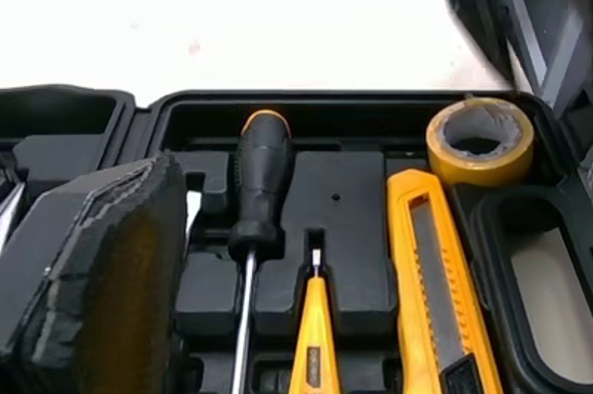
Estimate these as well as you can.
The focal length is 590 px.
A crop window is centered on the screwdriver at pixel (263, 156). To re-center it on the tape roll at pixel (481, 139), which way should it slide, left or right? right
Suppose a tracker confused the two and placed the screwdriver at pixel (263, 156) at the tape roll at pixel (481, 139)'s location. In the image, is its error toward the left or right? right
